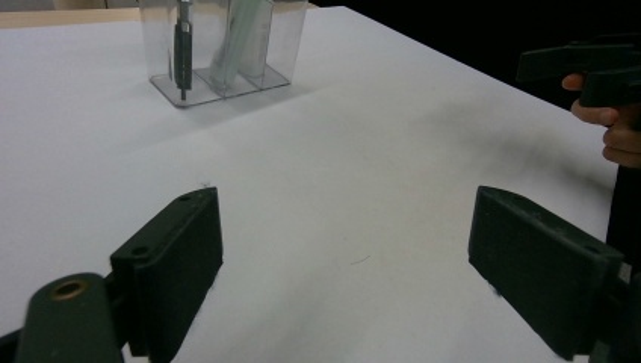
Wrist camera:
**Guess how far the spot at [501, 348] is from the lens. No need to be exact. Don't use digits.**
Eighteen centimetres.

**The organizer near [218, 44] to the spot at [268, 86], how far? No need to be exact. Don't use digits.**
Eight centimetres.

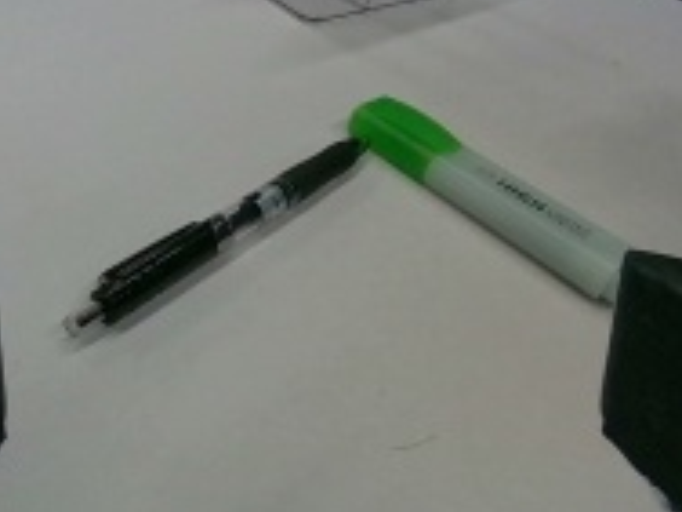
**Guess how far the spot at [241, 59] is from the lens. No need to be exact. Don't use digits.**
Thirty-five centimetres.

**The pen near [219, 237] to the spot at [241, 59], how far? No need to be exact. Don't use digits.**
Thirteen centimetres.

